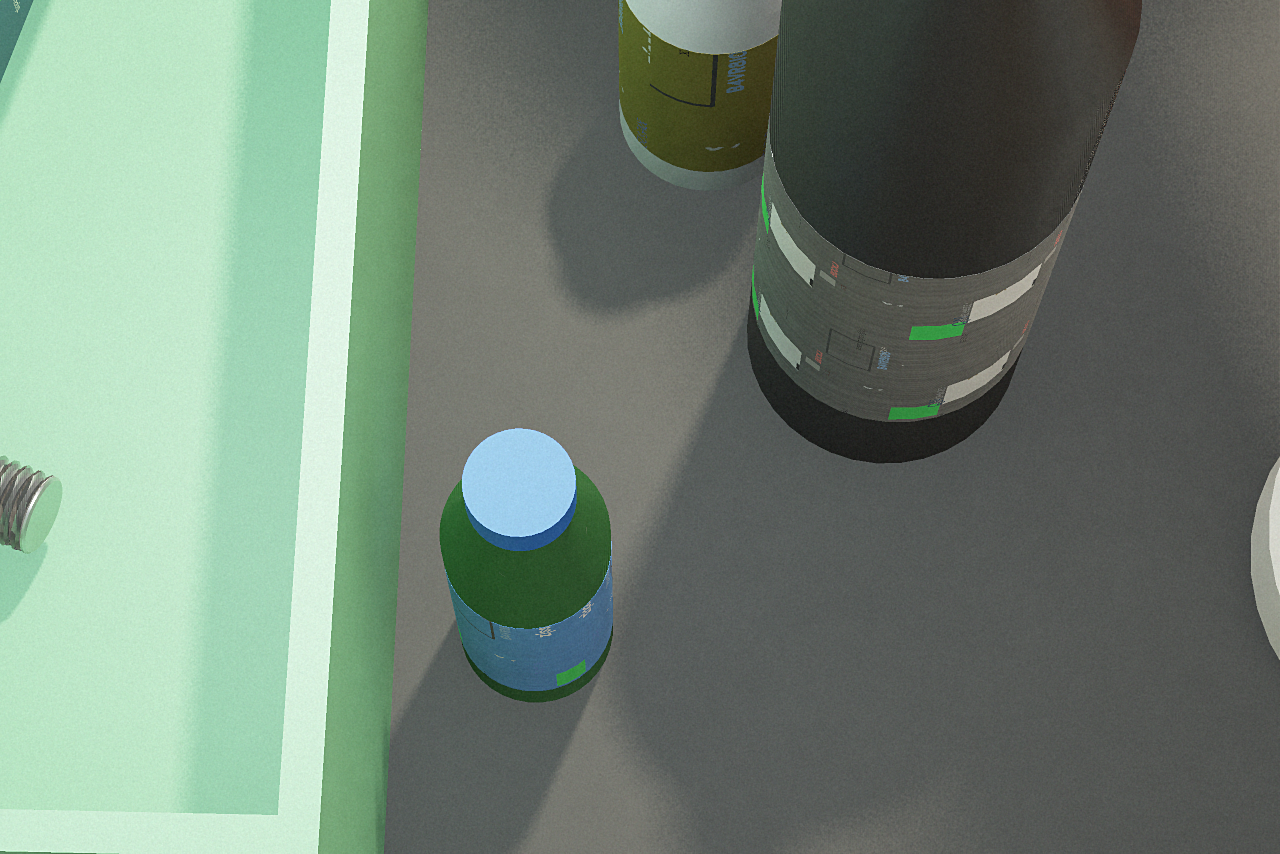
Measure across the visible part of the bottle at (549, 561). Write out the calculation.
Actual size ≈ 4.6 cm
Edge pixels: (447, 579), (611, 551)
Apparent size = √((611 − 447)² + (579 − 551)²) = 166 px
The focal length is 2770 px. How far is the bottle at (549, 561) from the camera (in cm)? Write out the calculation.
Distance from the camera = focal length × actual size / apparent size = 2770 × 4.6 / 166 = 76.8 cm
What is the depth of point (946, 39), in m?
0.65
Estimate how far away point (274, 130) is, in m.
0.92
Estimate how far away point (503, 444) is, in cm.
73.3
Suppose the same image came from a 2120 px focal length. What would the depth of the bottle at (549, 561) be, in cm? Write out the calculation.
Distance from the camera = focal length × actual size / apparent size = 2120 × 4.6 / 166 = 58.7 cm
